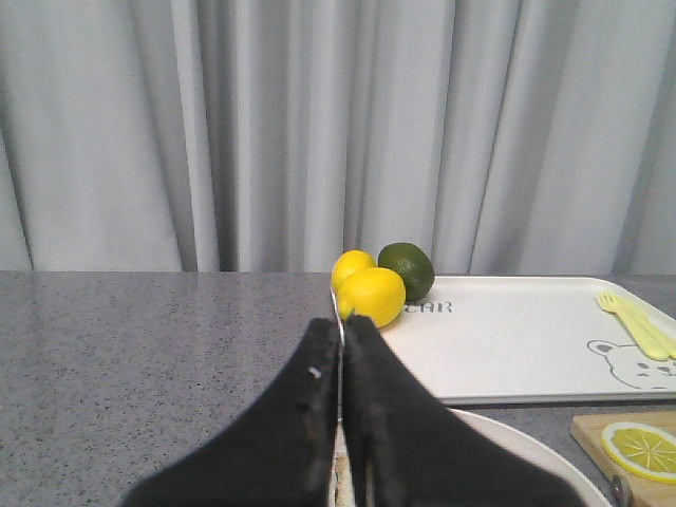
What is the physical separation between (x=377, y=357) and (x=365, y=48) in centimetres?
63.1

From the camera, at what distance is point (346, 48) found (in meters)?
0.65

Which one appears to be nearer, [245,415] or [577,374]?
[245,415]

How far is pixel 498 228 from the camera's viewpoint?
740 mm

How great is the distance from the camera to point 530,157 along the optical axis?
0.75 meters

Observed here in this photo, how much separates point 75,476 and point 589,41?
75.6cm

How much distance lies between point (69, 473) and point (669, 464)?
0.40 meters

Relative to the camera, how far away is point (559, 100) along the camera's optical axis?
740mm

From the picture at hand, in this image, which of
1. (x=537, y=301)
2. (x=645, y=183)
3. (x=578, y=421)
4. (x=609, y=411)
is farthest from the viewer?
(x=645, y=183)

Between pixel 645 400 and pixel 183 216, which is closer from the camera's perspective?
pixel 645 400

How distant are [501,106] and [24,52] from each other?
0.60m

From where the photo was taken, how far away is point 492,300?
0.64m

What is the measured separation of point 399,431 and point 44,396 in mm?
454

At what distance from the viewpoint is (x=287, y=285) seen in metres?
0.67

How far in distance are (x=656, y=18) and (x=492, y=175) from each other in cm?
28.2

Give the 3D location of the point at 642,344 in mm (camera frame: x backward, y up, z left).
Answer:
(-528, -116, -307)

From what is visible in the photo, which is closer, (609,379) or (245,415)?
(245,415)

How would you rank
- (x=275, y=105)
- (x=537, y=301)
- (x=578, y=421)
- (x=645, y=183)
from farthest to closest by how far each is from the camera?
1. (x=645, y=183)
2. (x=275, y=105)
3. (x=537, y=301)
4. (x=578, y=421)

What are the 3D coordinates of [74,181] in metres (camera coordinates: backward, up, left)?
(-0.669, 0.062, 0.339)

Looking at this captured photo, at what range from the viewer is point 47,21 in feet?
2.00

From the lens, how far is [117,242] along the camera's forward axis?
2.261ft

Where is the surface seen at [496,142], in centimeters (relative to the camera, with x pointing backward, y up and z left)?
(-70.2, 11.9, -21.4)

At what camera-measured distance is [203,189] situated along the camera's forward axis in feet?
2.25
